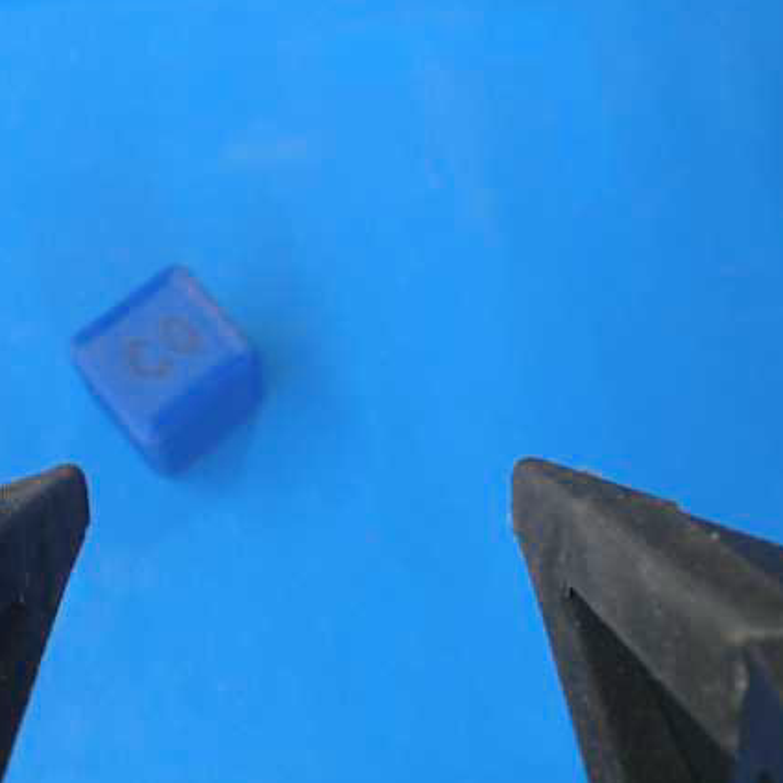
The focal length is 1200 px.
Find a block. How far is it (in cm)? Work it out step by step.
Position in the image: (165, 364)
Endpoints: (121, 302), (223, 437)
Span in the image = √((223 - 121)² + (437 - 302)²) = 169 px
Physical span ≈ 5.0 cm
Depth = focal length × physical span / span in the image = 1200 × 5.0 / 169 = 35.5 cm
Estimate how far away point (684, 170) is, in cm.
38.7
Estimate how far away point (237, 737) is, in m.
0.340
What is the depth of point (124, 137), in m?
0.389
